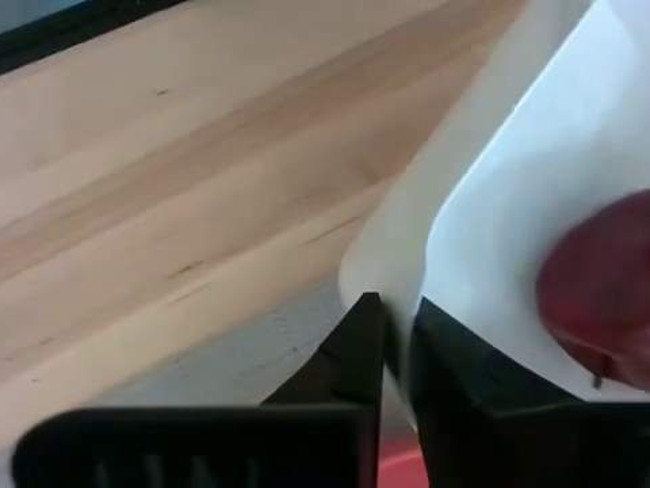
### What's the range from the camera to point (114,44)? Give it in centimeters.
24.6 cm from the camera.

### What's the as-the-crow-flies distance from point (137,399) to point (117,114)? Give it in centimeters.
I get 14.7 cm.

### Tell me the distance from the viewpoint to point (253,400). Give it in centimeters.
It's 22.8 cm away.

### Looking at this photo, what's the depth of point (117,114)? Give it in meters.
Roughly 0.241 m from the viewpoint.

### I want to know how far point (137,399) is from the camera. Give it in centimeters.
Maybe 22.4 cm.

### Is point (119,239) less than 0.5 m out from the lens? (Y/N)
Y

